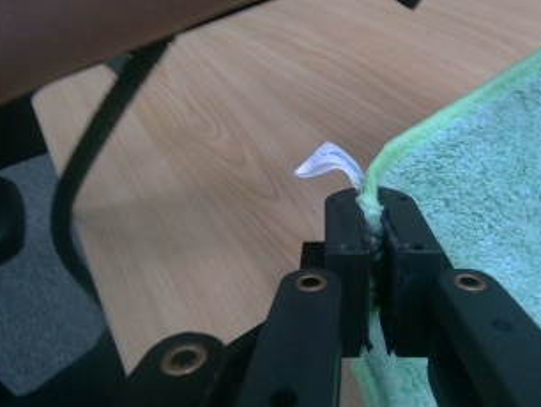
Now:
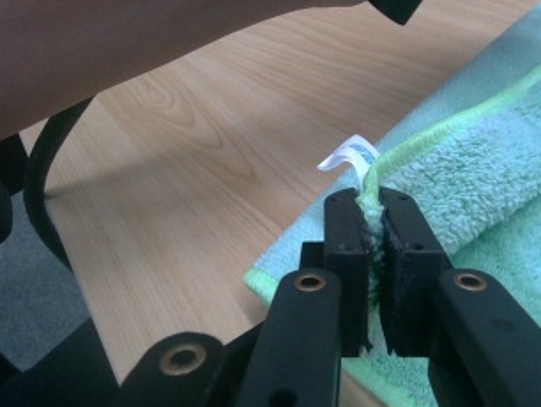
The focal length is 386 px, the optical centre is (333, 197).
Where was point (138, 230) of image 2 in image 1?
[183, 286]
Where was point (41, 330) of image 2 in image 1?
[10, 318]
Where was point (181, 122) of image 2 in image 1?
[229, 159]
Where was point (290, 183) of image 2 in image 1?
hidden
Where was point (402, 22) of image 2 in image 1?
moved
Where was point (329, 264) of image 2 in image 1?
on the gripper
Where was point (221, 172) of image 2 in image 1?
[277, 229]
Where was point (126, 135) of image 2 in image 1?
[167, 163]
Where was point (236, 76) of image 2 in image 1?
[288, 115]
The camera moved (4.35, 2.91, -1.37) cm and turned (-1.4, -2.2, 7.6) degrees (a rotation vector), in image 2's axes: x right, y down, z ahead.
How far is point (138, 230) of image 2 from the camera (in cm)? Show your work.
Match in image 1: (183, 286)
Lens distortion: small
Corrected for the turn = (183, 286) rotated by (1.4, 2.2, -7.6) degrees = (213, 293)
Shift in x = 213 - 138 = 75 px
Pixels from centre = 213 - 333 = -120 px
Depth = (focal length × move right - pixels from centre × move ahead) / shift = (386 × 4.35 - (-120) × (-1.37)) / 75 = (1679.1 - 164.4) / 75 = 1514.7 / 75 = 20.2 cm
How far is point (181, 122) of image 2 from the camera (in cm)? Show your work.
Match in image 1: (229, 159)
Lens distortion: small
Corrected for the turn = (229, 159) rotated by (1.4, 2.2, -7.6) degrees = (240, 163)
Shift in x = 240 - 181 = 59 px
Pixels from centre = 240 - 333 = -93 px
Depth = (focal length × move right - pixels from centre × move ahead) / shift = (386 × 4.35 - (-93) × (-1.37)) / 59 = (1679.1 - 127.41) / 59 = 1551.69 / 59 = 26.3 cm
